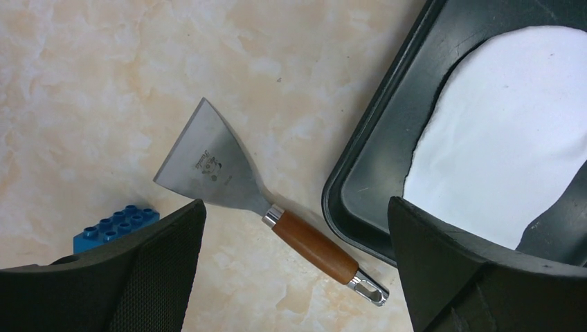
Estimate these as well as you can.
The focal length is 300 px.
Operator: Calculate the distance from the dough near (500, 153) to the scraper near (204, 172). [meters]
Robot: Approx. 0.241 meters
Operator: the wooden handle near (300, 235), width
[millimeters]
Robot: Approx. 24 millimeters
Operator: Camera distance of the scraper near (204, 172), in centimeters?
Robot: Approx. 26.0 centimeters
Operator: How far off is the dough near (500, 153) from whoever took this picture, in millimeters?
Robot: Approx. 231 millimeters
